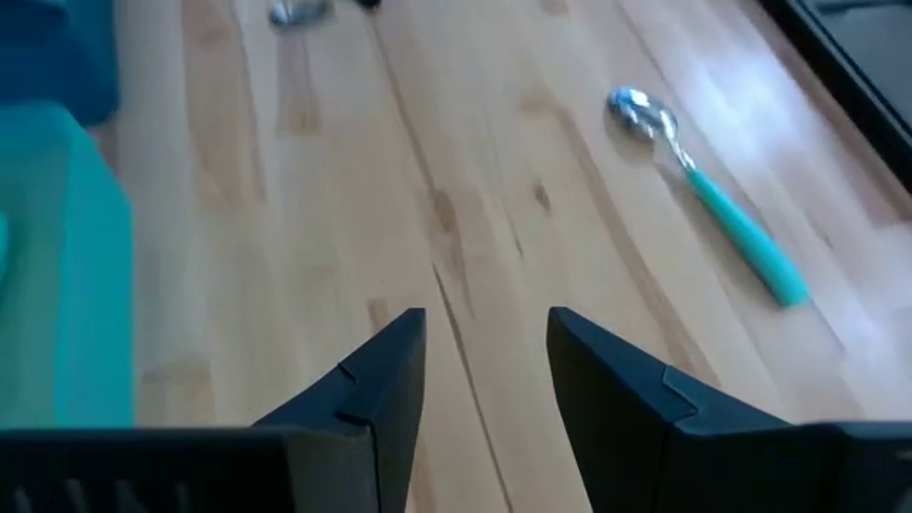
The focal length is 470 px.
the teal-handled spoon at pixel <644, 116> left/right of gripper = right
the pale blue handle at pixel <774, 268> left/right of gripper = right
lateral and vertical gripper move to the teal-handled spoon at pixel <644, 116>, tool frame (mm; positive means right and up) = 127, 34
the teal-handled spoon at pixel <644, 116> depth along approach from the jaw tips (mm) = 255
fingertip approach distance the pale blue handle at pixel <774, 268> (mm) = 174
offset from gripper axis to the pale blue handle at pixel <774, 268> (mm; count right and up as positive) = 191, -53
